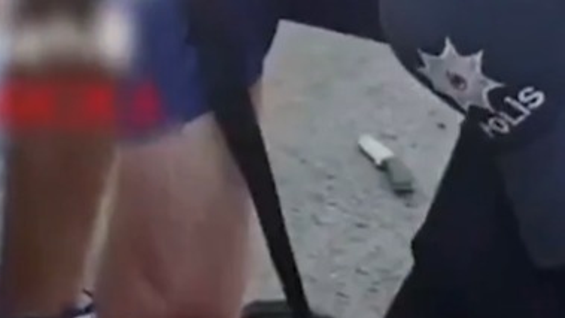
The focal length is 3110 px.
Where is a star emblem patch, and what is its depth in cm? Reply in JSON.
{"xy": [459, 78], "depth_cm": 285.4}
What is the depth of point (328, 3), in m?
3.07
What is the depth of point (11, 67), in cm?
332.4
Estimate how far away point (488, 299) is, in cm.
300.5
